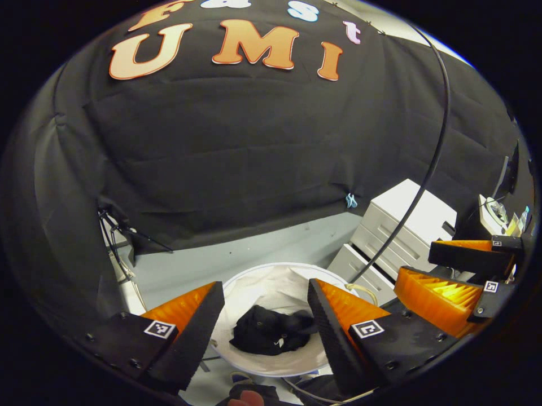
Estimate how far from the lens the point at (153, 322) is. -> approx. 6.0 centimeters
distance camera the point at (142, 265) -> approx. 100.2 centimeters
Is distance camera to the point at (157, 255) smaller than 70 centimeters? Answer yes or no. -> no
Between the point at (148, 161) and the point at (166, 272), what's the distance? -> approx. 85.4 centimeters
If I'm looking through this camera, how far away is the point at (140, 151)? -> approx. 59.4 centimeters
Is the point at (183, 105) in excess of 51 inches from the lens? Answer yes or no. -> no
